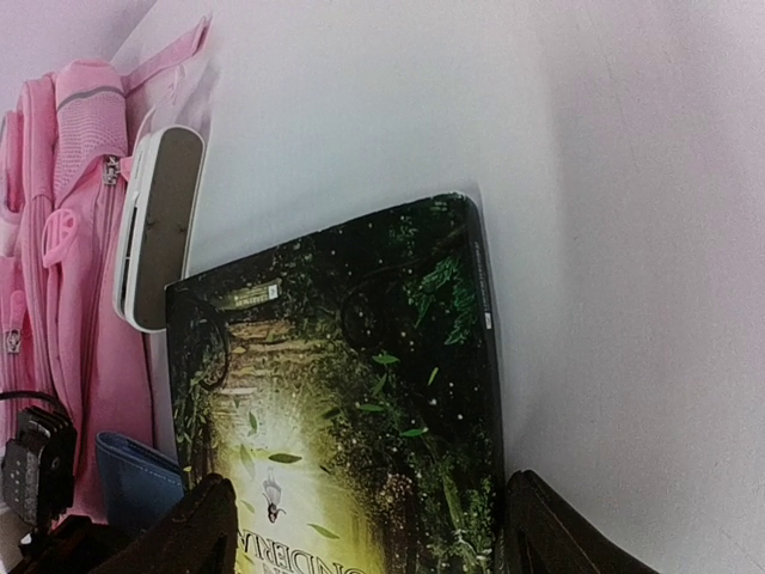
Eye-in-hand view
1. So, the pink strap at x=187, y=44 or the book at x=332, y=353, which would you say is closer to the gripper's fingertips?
book
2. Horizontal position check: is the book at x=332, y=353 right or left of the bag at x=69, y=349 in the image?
right
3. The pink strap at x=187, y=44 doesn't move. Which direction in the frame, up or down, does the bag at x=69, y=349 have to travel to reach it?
up
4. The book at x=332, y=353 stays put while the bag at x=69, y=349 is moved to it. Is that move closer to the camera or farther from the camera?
closer
